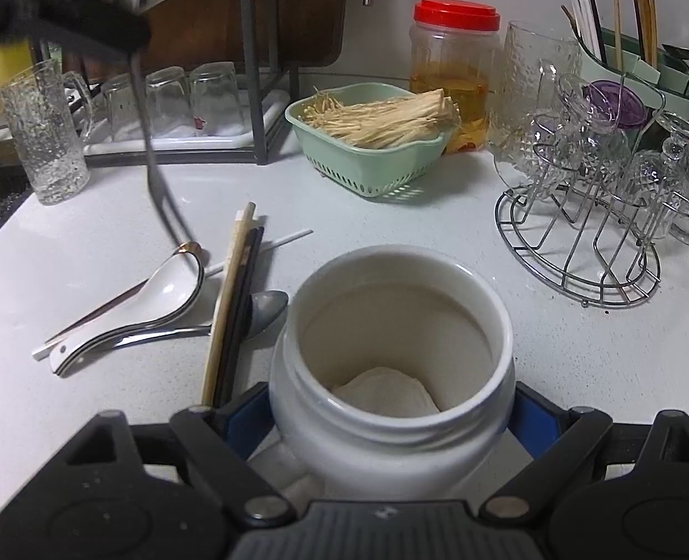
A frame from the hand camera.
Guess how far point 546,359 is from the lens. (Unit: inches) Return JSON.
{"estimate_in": 9.8}
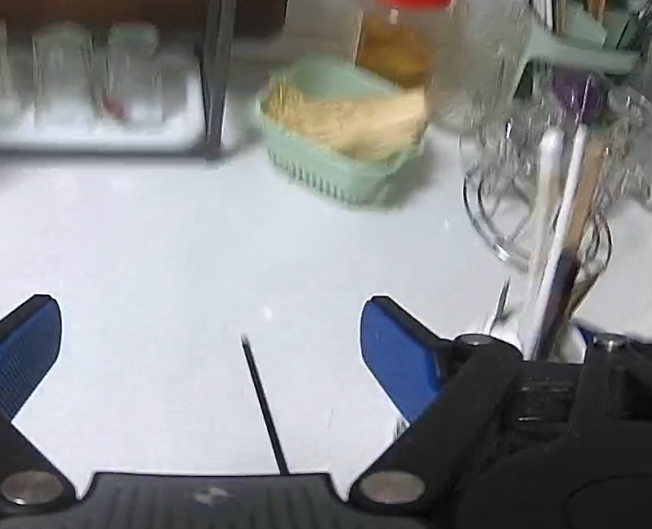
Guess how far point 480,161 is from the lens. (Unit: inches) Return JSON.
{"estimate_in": 24.7}
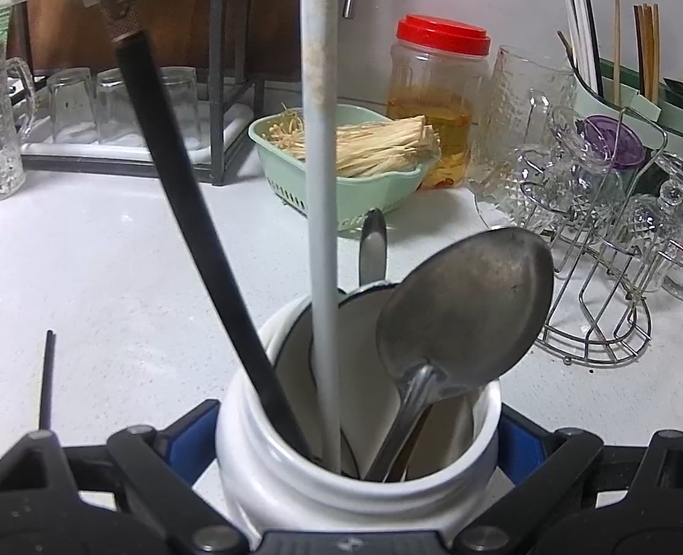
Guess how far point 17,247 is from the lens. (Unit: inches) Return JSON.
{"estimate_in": 12.6}
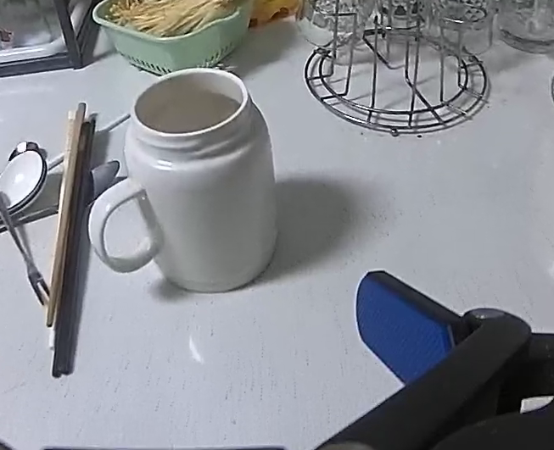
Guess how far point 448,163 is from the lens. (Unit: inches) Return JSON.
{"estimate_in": 19.0}
